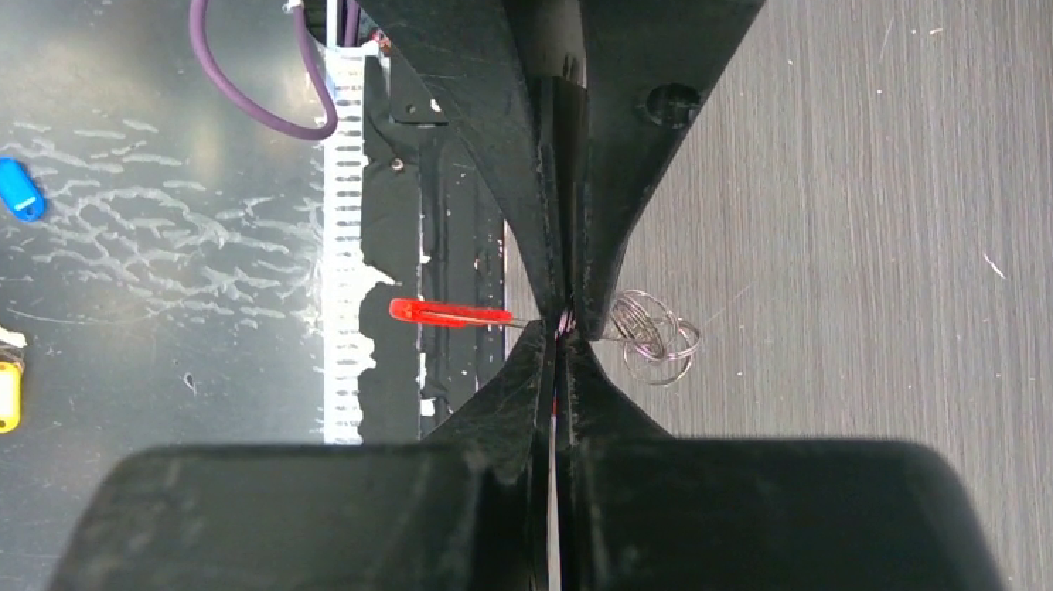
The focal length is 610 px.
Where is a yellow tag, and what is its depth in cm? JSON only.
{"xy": [3, 375], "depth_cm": 41.4}
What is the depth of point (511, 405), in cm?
9.3
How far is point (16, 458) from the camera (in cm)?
42.0
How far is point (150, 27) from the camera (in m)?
0.43
